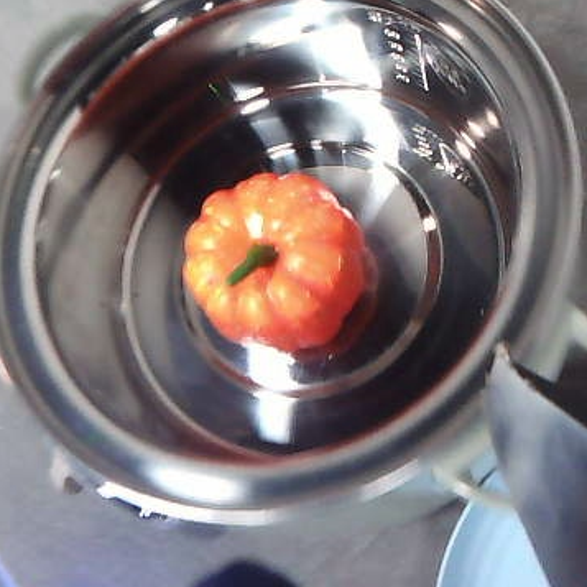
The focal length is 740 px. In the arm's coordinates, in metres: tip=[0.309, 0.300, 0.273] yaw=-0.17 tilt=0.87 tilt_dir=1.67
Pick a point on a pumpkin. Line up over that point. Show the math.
Pumpkin: pixel (273, 258)
Going straight down, the gripper lands at: (341, 472)
Error right in the picture ≈ -0.026 m
Error up in the picture ≈ 0.089 m
Picture right, in the arm's axes = (cos(yaw), sin(yaw)) = (cos(-0.17), sin(-0.17)) = (0.986, -0.169)
Picture up, in the arm's axes = (-sin(yaw), cos(yaw)) = (0.169, 0.986)
Move = error right × picture right + error up × picture up = -0.026 × (0.986, -0.169) + 0.089 × (0.169, 0.986) = (-0.011, 0.092) m
Target = tip + move = (0.309, 0.300) + (-0.011, 0.092) = (0.298, 0.392) m
Distance to move = √((-0.011)² + 0.092²) = 0.093 m
Lined up to begin with (within 0.02 m)? 0.093 ≥ 0.02, so no
